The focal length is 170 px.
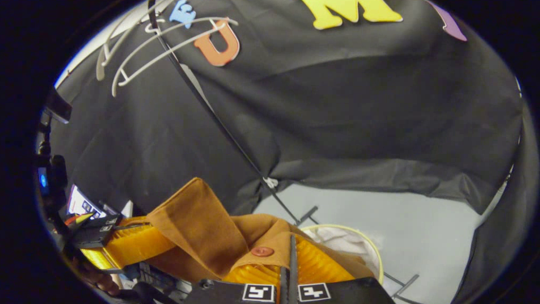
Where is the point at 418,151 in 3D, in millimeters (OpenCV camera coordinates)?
(732, -32, 609)

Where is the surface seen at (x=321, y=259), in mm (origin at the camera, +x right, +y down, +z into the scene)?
(32, 78, 85)

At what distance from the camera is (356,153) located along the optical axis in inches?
33.04

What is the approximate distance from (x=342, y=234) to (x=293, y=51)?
2.568ft

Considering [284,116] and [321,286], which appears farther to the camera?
[284,116]

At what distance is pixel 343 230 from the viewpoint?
0.425 m

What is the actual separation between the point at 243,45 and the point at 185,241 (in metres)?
0.833

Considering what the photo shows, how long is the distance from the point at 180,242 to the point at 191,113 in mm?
936

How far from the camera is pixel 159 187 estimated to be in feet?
3.284

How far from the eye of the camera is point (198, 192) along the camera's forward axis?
13.3cm

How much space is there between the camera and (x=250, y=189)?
1.233 meters

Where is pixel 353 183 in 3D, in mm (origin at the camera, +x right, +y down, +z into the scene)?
(542, 228, 998)

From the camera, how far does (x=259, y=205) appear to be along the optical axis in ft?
4.203

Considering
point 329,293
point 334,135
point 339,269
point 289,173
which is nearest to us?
point 329,293

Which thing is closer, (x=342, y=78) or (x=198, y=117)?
(x=342, y=78)

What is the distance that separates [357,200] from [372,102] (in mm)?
714

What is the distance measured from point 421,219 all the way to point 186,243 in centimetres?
112.4

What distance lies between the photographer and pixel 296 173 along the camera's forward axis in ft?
3.870

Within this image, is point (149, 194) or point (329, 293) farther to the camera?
point (149, 194)

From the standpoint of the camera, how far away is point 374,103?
1.890 ft

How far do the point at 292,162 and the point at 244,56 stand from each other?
82.1 centimetres

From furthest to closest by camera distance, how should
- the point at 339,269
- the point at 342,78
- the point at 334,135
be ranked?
the point at 334,135, the point at 342,78, the point at 339,269

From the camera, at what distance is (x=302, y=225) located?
97.8 centimetres
